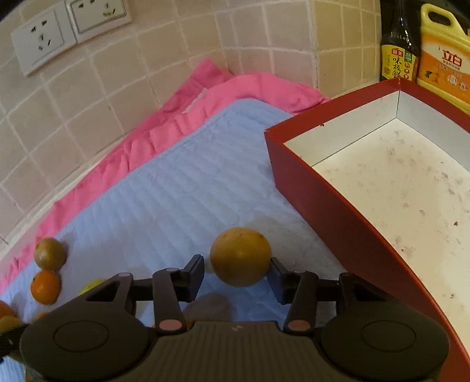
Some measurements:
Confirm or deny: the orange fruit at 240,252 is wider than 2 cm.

yes

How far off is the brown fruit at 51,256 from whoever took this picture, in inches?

7.2

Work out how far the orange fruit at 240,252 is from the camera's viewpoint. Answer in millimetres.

121

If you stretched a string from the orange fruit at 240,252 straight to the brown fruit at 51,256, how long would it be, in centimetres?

22.8

